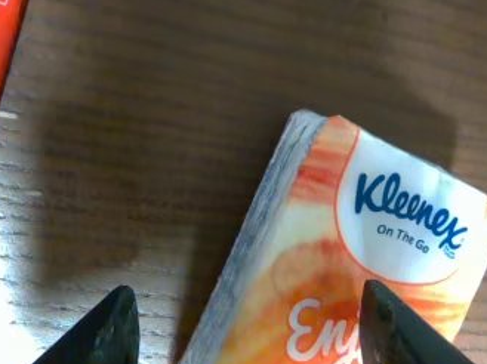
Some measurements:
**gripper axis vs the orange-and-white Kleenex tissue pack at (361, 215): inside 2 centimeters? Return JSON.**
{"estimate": false}

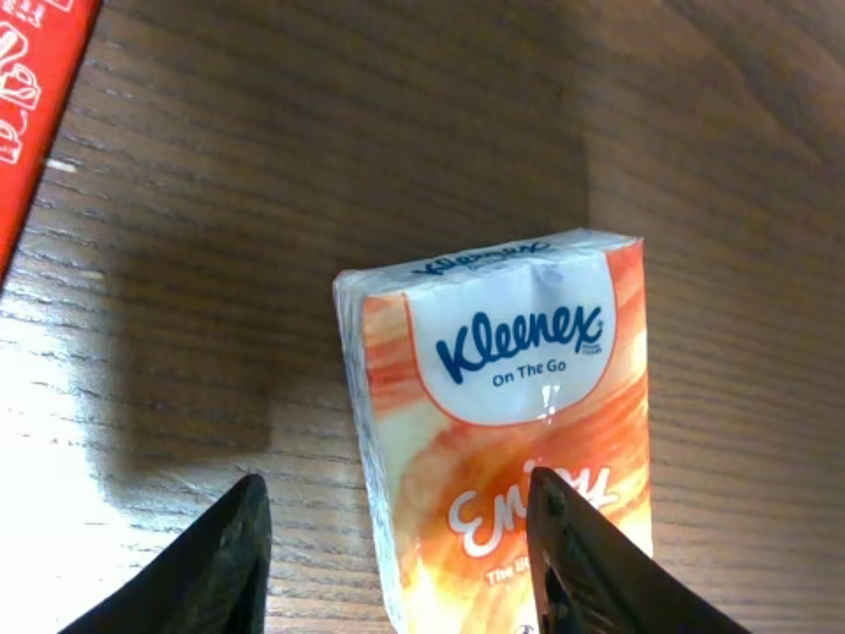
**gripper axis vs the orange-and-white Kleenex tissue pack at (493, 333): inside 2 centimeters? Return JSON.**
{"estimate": false}

